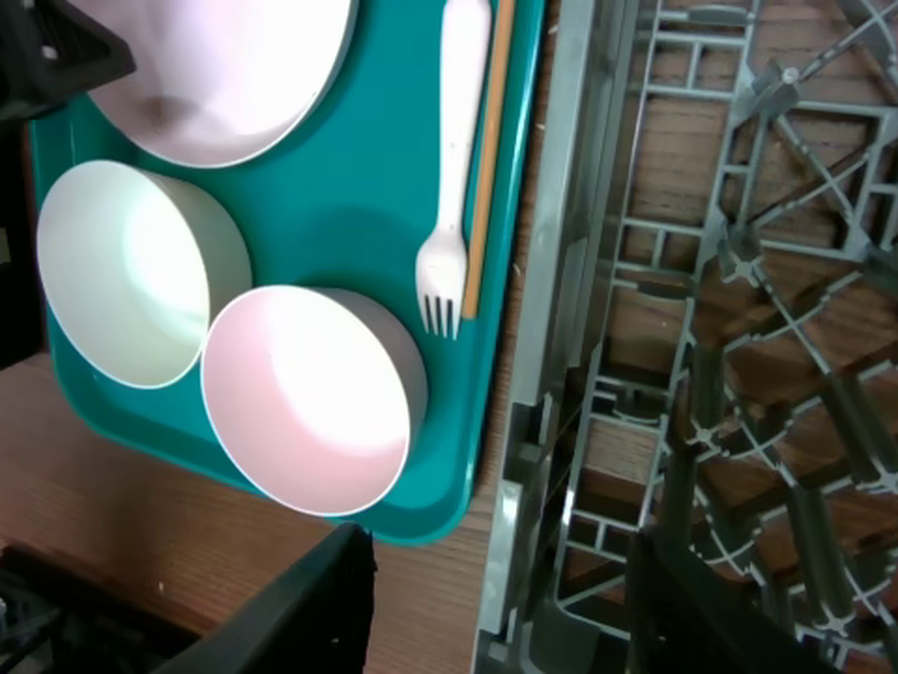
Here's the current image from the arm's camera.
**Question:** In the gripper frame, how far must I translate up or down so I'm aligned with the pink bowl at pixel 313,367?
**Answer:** Down: 86 mm.

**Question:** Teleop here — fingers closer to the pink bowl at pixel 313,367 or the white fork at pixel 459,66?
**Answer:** The white fork.

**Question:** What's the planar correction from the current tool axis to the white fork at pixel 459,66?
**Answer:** Left: 18 mm, up: 68 mm.

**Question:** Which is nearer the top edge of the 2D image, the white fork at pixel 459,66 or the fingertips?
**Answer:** The white fork at pixel 459,66.

